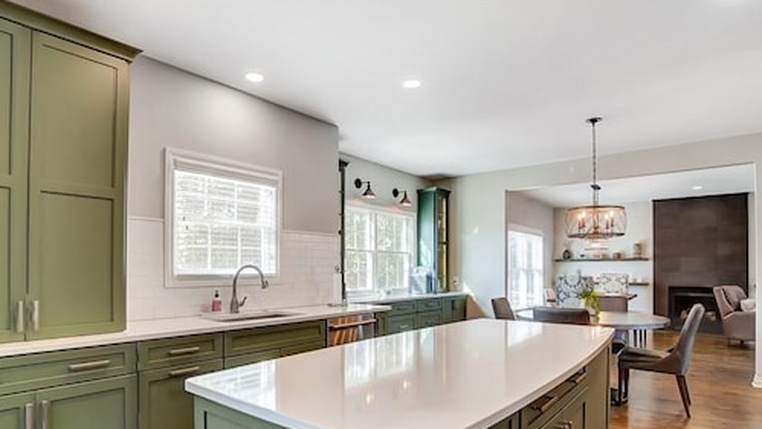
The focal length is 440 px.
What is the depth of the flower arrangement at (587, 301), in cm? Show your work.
Endpoints: (583, 286), (597, 313)
Physical size ≈ 33.5 cm
Size in the image = √((597 - 583)² + (313 - 286)²) = 30 px
Distance = focal length × physical size / size in the image = 440 × 33.5 / 30 = 491.3 cm
